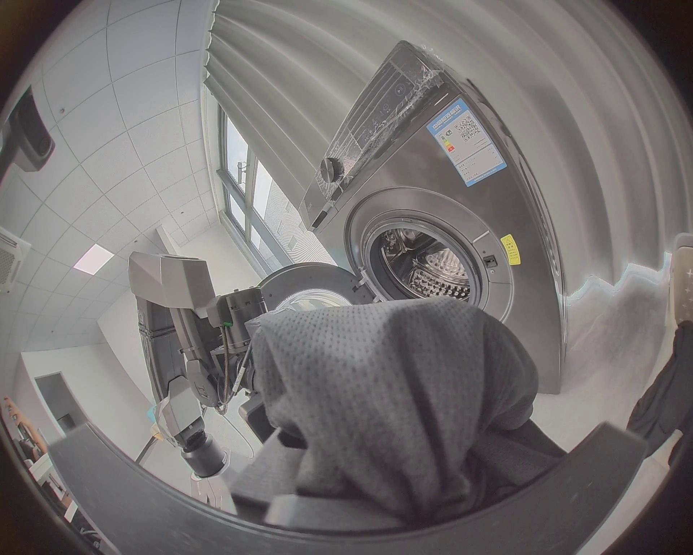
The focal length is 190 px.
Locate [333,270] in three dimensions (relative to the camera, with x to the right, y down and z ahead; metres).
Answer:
(-0.041, -0.022, 0.583)

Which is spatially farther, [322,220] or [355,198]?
[322,220]

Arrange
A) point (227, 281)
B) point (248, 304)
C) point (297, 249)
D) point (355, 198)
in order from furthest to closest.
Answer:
point (227, 281), point (297, 249), point (355, 198), point (248, 304)

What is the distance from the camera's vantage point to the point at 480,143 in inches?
7.23

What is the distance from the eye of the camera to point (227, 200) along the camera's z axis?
10.275 feet

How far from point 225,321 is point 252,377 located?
58 mm

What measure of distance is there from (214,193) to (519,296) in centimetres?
405.3

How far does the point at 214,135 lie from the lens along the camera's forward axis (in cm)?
178.8

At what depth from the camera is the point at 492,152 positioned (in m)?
0.18

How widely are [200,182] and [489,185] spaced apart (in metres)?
3.63

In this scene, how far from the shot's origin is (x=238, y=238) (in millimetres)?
3651

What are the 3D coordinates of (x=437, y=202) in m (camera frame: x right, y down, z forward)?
(0.157, -0.128, 0.292)

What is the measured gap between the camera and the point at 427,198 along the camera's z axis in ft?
0.99

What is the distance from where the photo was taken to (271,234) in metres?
2.78

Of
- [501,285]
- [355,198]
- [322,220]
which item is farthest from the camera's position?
[322,220]

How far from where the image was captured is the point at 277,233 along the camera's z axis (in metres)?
2.68

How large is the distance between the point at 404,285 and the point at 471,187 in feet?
1.35

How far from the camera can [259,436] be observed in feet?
0.28

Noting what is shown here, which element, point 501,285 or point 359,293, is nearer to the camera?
point 501,285

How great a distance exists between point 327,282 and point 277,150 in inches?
41.81

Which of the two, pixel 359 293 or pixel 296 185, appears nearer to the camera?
pixel 359 293

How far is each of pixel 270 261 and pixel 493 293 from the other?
12.343 feet

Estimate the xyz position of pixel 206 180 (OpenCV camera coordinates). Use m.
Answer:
(-2.304, -1.583, 2.409)
